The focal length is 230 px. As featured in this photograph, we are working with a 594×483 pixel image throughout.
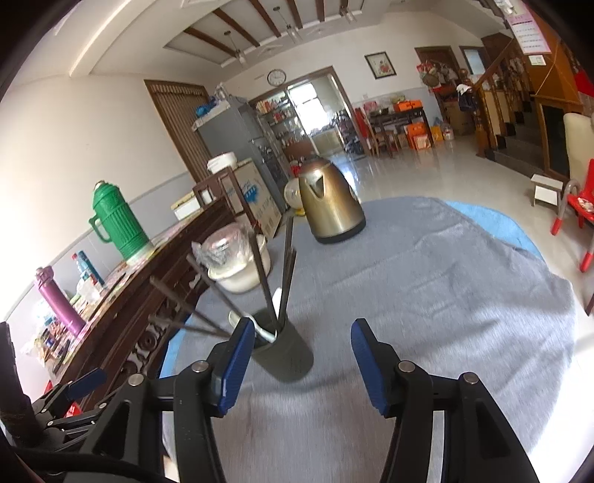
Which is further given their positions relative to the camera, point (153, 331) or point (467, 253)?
point (153, 331)

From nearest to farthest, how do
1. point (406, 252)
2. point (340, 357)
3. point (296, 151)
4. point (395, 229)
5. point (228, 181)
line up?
1. point (340, 357)
2. point (406, 252)
3. point (395, 229)
4. point (228, 181)
5. point (296, 151)

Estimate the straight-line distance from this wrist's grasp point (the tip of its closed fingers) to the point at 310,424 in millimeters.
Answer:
212

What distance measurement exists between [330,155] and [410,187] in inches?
109.19

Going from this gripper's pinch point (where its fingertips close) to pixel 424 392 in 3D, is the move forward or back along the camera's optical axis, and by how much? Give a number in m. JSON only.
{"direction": "back", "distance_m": 0.064}

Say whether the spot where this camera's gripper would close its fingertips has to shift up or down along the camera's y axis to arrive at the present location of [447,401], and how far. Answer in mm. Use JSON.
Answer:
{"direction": "down", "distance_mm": 19}

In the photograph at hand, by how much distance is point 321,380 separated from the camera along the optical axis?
29.8 centimetres

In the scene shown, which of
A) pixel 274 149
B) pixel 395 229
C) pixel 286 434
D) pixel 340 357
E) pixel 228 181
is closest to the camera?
pixel 286 434

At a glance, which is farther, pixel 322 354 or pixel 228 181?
pixel 228 181

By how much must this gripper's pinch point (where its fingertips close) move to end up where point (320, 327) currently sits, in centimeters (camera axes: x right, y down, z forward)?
(3.4, 7.8, 25.9)

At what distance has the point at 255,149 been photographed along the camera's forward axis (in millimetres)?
2640

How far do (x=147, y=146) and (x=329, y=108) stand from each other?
3.55 metres

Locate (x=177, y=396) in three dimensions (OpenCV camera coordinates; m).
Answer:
(-0.045, 0.049, 0.064)

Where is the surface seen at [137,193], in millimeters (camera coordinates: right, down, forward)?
(-1392, -586, 1532)

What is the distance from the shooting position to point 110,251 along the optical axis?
46.71 inches

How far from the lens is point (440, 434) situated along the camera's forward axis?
0.16 metres

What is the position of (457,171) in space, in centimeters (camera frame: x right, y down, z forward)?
(179.8, -102.9, 201.1)

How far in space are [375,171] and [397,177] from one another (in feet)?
1.99

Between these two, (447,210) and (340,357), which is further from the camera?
(447,210)

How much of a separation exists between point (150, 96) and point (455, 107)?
194.17 inches

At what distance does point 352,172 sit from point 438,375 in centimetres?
363.7

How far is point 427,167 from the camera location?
8.003ft

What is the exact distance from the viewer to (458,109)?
9.135ft

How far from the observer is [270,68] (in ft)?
10.60

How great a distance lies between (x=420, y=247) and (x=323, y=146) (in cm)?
459.8

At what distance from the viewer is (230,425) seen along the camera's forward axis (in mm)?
280

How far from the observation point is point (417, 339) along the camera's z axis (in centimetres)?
28.3
